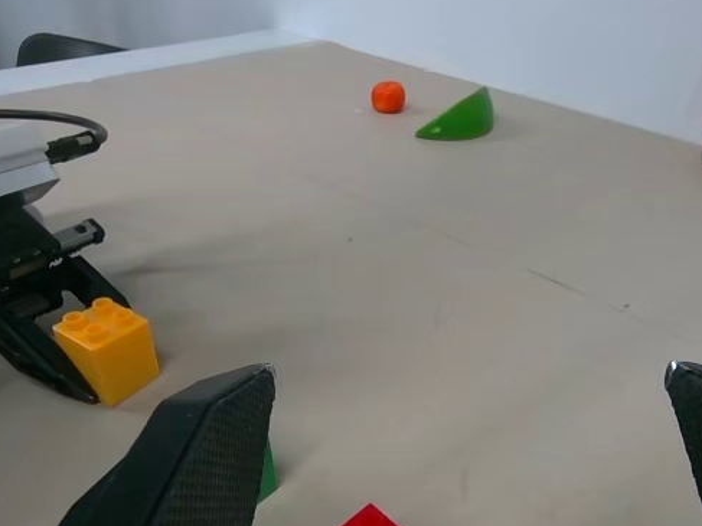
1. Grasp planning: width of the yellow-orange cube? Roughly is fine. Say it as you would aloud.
four centimetres
